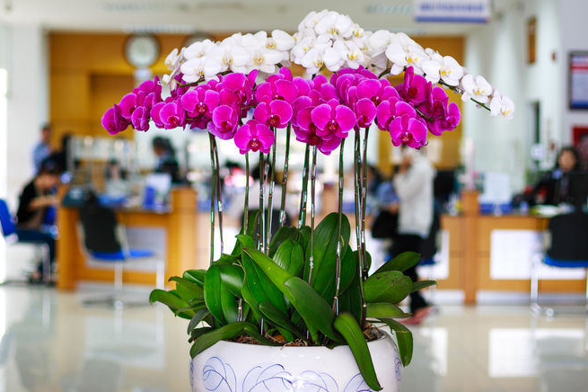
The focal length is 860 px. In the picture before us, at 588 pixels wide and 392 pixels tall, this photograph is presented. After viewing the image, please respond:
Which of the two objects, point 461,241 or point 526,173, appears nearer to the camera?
point 461,241

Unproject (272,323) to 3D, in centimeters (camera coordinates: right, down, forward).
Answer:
(-4, 23, 154)

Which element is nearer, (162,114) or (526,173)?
(162,114)

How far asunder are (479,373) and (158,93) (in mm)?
3754

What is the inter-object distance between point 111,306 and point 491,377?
369cm

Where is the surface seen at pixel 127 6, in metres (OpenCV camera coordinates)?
(-2.52, -2.85, 13.02)

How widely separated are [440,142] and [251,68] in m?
9.88

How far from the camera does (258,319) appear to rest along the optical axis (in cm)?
154

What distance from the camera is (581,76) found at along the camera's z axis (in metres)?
10.3

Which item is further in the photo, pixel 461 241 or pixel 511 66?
pixel 511 66

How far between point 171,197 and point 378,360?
6759 mm

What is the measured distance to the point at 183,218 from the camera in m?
8.08

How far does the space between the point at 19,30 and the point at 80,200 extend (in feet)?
25.1

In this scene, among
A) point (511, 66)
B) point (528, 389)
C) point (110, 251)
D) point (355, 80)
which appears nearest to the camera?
point (355, 80)

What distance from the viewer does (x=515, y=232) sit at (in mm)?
7903

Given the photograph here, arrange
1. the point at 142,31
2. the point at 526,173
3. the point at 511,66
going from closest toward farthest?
1. the point at 526,173
2. the point at 511,66
3. the point at 142,31

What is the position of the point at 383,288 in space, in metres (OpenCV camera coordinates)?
(0.17, 0.17, 1.59)

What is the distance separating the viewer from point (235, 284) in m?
1.57

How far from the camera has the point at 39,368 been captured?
15.9ft

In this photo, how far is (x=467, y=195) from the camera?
7.84 meters

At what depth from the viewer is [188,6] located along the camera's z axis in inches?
509

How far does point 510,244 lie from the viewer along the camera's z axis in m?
7.90

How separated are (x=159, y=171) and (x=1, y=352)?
447 centimetres
